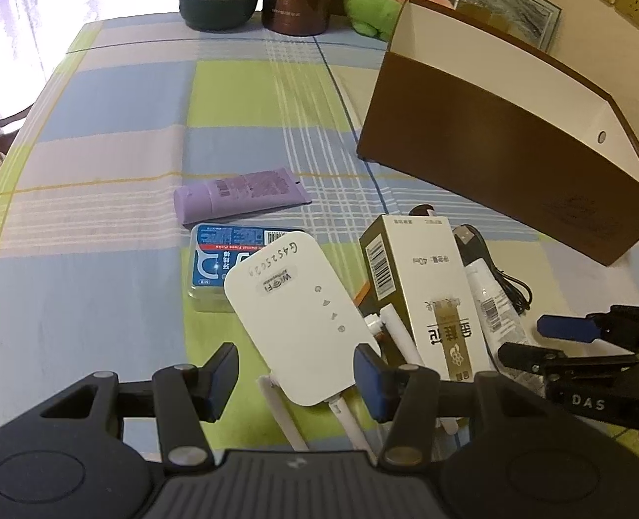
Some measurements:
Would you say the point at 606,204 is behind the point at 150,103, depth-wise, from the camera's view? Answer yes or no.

no

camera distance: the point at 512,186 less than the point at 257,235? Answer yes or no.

no

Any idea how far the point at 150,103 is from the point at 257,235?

about 23.0 cm

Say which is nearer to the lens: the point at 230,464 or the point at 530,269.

the point at 230,464

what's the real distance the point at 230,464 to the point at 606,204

about 39.2 cm

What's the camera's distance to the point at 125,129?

about 32.1 cm

